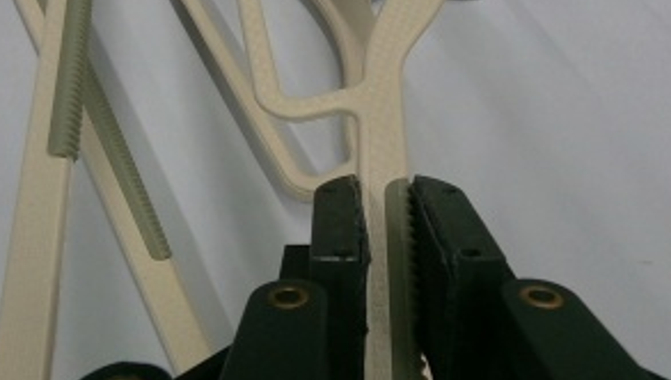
Depth of the surface at 504,133 from the viewer (inches)? Leave out the unit.
8.2
Based on this photo, what's the distance between the surface at 42,200 and the surface at 101,307 (inches)? Leave out the unit.
2.5
The surface at 202,378 is less than 1.5 inches from camera, true? Reply YES or NO.
NO.
Determine whether the surface at 166,69 is located at a distance greater than 20 inches from the camera. Reply YES or NO.
NO.
Find the distance between the surface at 74,326 and the camera. In inches, please. Leave out the unit.
6.3
